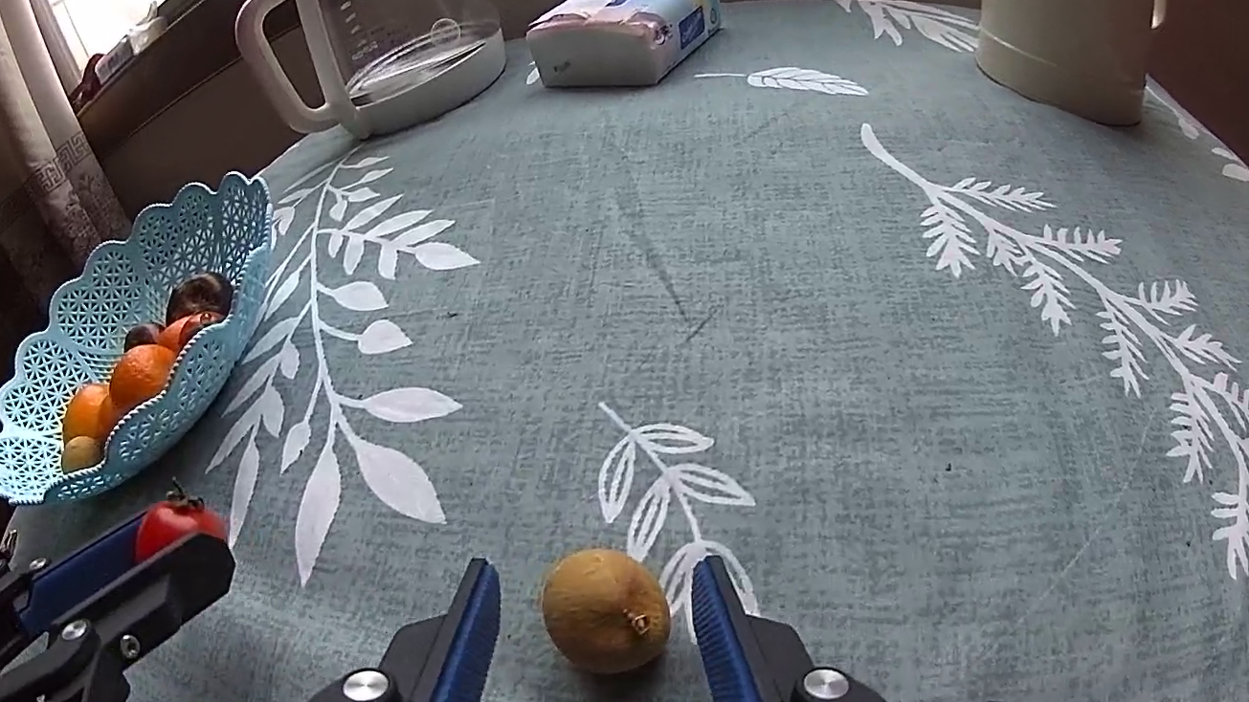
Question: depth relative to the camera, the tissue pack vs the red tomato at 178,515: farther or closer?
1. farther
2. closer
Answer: 1.

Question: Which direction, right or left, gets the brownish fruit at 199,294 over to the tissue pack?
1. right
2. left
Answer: 1.

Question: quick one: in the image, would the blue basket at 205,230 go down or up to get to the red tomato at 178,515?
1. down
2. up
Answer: 1.

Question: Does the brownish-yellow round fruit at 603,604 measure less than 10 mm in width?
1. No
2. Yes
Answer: 1.

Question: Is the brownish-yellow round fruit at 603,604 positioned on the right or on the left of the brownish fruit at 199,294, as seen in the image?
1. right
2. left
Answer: 1.

